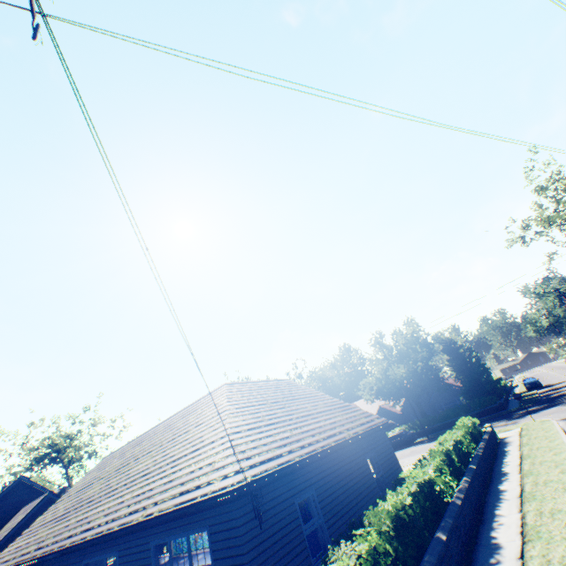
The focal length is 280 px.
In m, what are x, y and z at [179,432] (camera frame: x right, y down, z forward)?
(-4.87, 7.08, 13.38)

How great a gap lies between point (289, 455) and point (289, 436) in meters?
1.38

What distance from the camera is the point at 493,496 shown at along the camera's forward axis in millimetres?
10336

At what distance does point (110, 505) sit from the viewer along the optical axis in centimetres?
1168

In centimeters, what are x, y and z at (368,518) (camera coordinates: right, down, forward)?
(214, 590, 709)

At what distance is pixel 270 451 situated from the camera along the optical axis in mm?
8898

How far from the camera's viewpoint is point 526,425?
19.5 metres

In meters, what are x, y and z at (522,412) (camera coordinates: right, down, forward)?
(21.85, 11.83, 25.84)

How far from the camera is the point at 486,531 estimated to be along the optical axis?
8.20m

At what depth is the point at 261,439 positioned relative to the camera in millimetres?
9609

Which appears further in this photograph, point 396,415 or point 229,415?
point 396,415

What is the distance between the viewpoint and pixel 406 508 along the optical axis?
738 centimetres

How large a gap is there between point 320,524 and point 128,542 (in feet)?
20.6

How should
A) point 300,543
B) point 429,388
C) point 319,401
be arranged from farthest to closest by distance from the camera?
point 429,388 > point 319,401 > point 300,543

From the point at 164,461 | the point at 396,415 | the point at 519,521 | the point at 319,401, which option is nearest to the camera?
the point at 519,521

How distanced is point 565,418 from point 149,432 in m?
26.5

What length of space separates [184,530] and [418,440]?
33153 mm

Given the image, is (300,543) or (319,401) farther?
(319,401)

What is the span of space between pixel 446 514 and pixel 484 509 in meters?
2.63

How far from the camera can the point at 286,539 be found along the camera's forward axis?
734 cm

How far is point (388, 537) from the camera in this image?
683cm

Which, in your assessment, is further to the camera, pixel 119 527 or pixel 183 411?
pixel 183 411

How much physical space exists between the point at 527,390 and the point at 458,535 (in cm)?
4486
